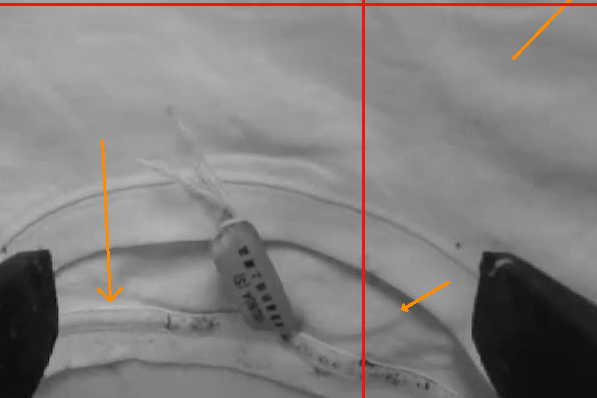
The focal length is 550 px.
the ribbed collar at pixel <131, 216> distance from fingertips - 2.6 inches.
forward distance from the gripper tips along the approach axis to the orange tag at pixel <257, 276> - 1.3 inches.
